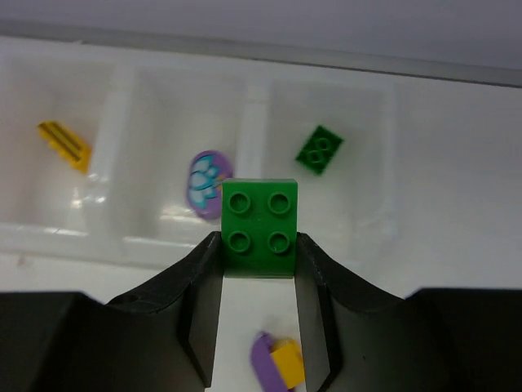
**What distance separates pixel [340, 181] from the camera? No need to be exact. Say it as you would aloud.**
thirty-four centimetres

**What distance separates the white bins at pixel [253, 114] from the camera? No need to be exact. Say it as you would aloud.**
twenty-seven centimetres

**What distance separates the yellow brick at pixel [65, 145] from the camera? No need to be exact. Say it as you would aloud.**
thirty-one centimetres

**What distance separates pixel [86, 283] from the camera? No need to be exact. Say it as you would aloud.**
thirty-one centimetres

**What distance separates the green four-stud brick at pixel [261, 227] from the camera? No need to be exact. Say it as you would aloud.**
thirteen centimetres

**What distance separates pixel [251, 333] from the camera? No need to be exact. Say it as you would aloud.**
thirty centimetres

**Which one is closer up, pixel [71, 337] or pixel [290, 105]?**
pixel [71, 337]

